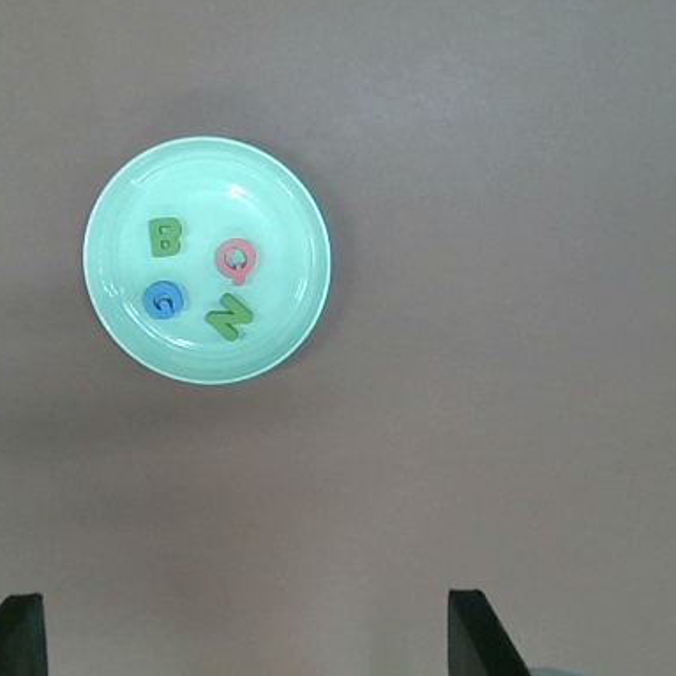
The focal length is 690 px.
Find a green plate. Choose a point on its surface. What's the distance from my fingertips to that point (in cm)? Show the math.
Where the fingertips would meet: pixel (246, 602), depth: about 16.4 cm
Green plate: pixel (115, 307), depth: about 56.5 cm
Forward = object depth - fingertip depth = 56.5 - 16.4 = 40.1 cm
Right of the fingertips: about -13.5 cm
Down from the fingertips: about -9.8 cm
Distance = sqrt(forward^2 + right^2 + down^2) = sqrt(40.1^2 + (-13.5)^2 + (-9.8)^2) = 43.4 cm
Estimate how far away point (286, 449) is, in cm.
61.2
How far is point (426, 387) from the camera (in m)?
0.597
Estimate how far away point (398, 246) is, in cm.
56.7
